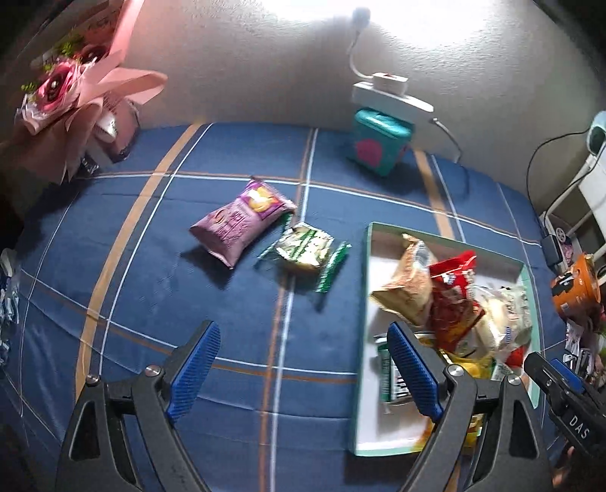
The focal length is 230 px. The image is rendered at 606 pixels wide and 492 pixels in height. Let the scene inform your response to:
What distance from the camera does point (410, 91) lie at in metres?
0.281

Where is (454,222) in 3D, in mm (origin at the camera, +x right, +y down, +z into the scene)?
(234, -58, 299)

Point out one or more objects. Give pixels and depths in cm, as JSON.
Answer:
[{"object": "blue plaid cloth", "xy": [159, 288], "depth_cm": 21.7}, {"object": "small green-and-white wrapped biscuit", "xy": [305, 248], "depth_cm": 23.2}, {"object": "purple foil snack pouch", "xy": [242, 223], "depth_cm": 22.7}]

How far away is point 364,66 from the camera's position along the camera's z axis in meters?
0.259

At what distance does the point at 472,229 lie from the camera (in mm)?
297

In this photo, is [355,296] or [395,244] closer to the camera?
[355,296]

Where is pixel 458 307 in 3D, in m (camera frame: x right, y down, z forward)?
(0.137, 0.042, 0.169)

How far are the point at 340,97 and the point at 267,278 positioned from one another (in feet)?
1.046

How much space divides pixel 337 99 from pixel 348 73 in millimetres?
53

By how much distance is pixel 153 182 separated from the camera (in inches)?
11.32

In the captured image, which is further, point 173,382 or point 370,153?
point 370,153

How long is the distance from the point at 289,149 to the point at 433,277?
0.919 feet

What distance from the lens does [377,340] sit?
21.1 centimetres

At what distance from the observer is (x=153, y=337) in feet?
0.630

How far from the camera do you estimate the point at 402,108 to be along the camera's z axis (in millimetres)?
245

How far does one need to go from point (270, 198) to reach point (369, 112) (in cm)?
19.2

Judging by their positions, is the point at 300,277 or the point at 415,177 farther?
the point at 415,177

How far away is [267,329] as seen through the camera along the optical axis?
0.692 ft
